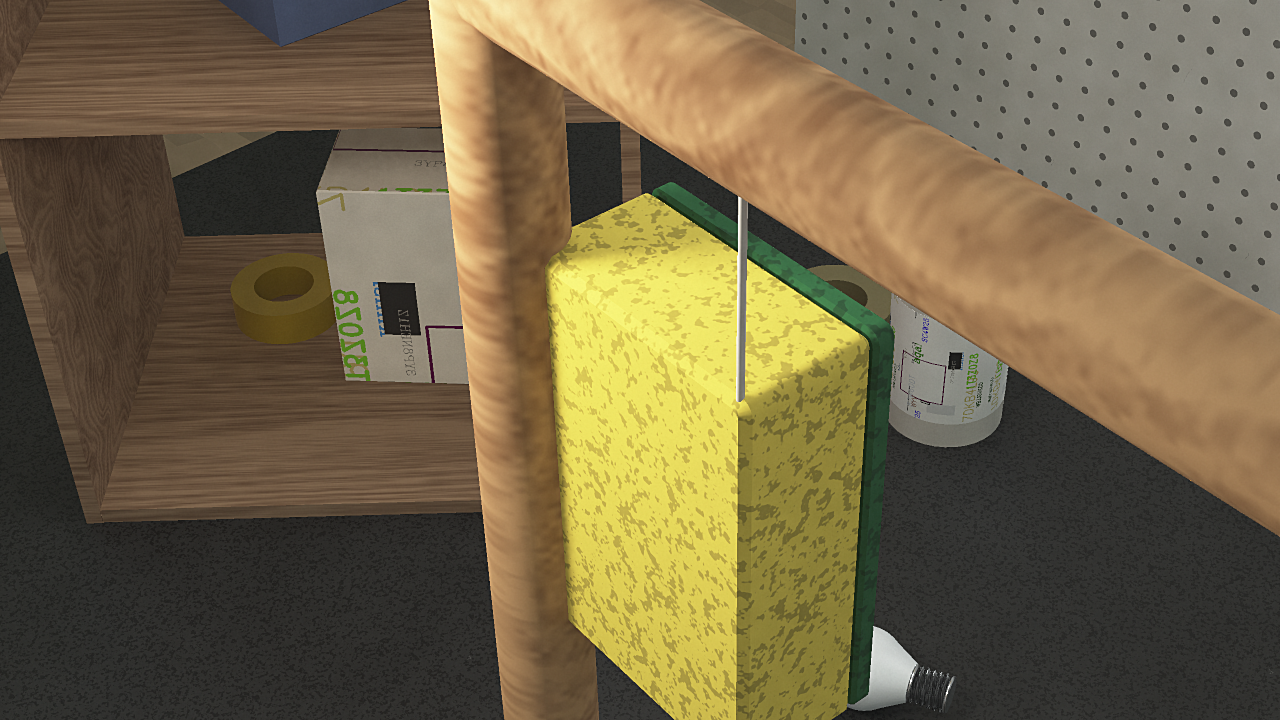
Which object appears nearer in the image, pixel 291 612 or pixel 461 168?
pixel 461 168

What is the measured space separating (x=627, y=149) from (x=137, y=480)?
1.028 feet

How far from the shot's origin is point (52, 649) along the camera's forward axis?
827 mm

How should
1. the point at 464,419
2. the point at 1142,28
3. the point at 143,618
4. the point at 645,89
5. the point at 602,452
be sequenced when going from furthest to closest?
the point at 1142,28 > the point at 464,419 > the point at 143,618 > the point at 602,452 > the point at 645,89

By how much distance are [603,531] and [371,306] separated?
52.4 cm

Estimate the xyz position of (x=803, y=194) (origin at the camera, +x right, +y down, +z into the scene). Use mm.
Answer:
(26, -26, 289)

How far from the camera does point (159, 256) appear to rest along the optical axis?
1008 mm

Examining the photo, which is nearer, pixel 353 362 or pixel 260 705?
pixel 260 705

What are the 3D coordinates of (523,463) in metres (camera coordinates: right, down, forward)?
(-0.027, 0.024, 0.423)

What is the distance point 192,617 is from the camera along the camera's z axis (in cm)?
84.1

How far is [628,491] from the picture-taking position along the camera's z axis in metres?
0.403

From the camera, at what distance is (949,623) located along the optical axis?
827mm

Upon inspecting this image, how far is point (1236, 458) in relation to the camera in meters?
0.239

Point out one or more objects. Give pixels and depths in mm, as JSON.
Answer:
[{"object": "sponge", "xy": [710, 483], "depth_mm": 372}]

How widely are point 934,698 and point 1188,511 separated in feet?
0.626

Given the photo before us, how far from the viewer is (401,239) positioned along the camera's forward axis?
898 mm

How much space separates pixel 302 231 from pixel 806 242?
0.293 meters

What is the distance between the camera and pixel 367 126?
75.5 centimetres
